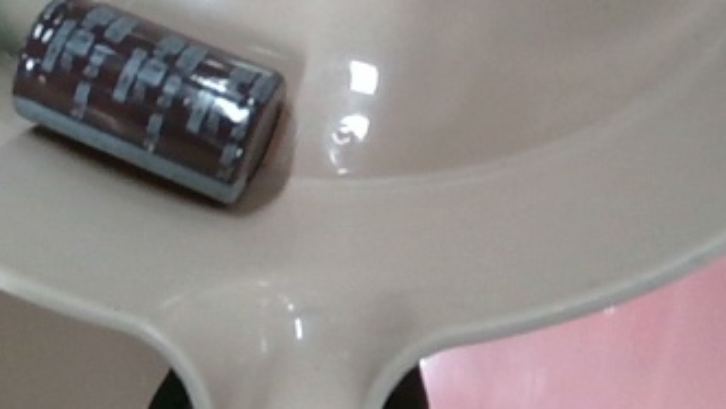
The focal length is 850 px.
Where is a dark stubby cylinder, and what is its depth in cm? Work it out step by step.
Location: (169, 103)
Edges: (120, 159), (172, 31)
Size in the image = √((172 - 120)² + (159 - 31)²) = 138 px
True size ≈ 3.0 cm
Depth = focal length × true size / size in the image = 850 × 3.0 / 138 = 18.5 cm
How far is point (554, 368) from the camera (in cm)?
38.3
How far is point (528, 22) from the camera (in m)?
0.191
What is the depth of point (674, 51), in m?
0.183
